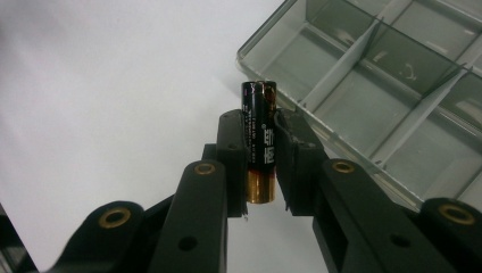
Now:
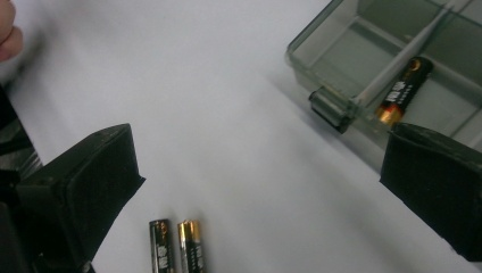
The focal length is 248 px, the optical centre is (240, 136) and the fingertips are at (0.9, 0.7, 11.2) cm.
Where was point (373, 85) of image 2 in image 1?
[318, 88]
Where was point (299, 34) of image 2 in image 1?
[250, 38]
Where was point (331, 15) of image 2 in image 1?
[279, 22]
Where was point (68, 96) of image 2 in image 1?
[14, 104]
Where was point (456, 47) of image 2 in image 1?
[389, 53]
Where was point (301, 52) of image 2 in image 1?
[253, 57]
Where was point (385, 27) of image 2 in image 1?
[331, 34]
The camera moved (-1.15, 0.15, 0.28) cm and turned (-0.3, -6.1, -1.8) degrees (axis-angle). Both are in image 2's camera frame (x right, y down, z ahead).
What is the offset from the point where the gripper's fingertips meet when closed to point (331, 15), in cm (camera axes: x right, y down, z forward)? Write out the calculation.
In image 1: (279, 22)
Lens distortion: small
With the camera's turn undone = (279, 22) rotated by (0.3, 6.1, 1.8) degrees = (310, 19)
Shift in x = 310 - 331 = -21 px
Pixels from centre = 310 - 240 = 70 px
Depth = (focal length · move right - pixels from centre · move ahead) / shift = (248 · (-1.15) - 70 · 0.28) / (-21) = (-285.2 - 19.6) / (-21) = -304.8 / (-21) = 14.5 cm
Right of the camera = (x - centre x) · depth / focal length = (331 - 240) · 14.5 / 248 = 5.3 cm
Down from the camera = (y - centre y) · depth / focal length = (15 - 136) · 14.5 / 248 = -7.1 cm
From the fingertips = (right, down, depth) - fingertips = (5.3, -7.1, 14.5) - (0.9, 0.7, 11.2) = (4.4, -7.8, 3.3) cm
Between the fingers? no
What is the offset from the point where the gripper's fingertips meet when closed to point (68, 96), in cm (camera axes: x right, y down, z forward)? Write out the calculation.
In image 1: (14, 104)
Lens distortion: small
With the camera's turn undone = (14, 104) rotated by (0.3, 6.1, 1.8) degrees = (59, 99)
Shift in x = 59 - 68 = -9 px, too small to triangulate
Estimated depth ≈ 24.8 cm
Right of the camera ≈ -17.4 cm
Down from the camera ≈ -4.1 cm
From the fingertips = (right, down, depth) - fingertips = (-17.4, -4.1, 24.8) - (0.9, 0.7, 11.2) = (-18.3, -4.8, 13.6) cm
Between the fingers? no
